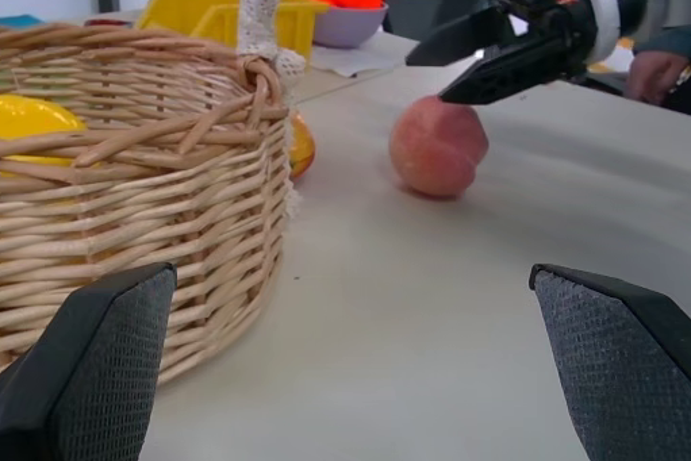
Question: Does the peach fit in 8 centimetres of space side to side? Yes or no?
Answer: yes

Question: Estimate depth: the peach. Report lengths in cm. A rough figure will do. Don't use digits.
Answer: thirty-four centimetres

